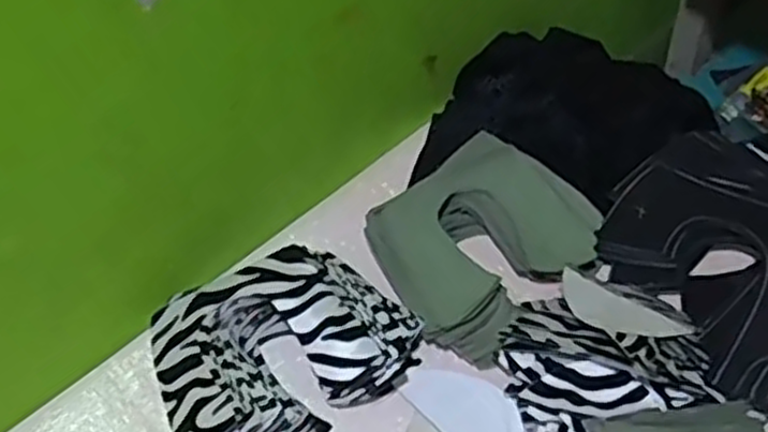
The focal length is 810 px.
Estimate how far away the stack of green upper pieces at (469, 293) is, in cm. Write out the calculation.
Edges: (570, 185), (426, 340)
Real size ≈ 17.1 cm
Size in the image = √((570 - 426)² + (340 - 185)²) = 212 px
Depth = focal length · real size / size in the image = 810 · 17.1 / 212 = 65.3 cm
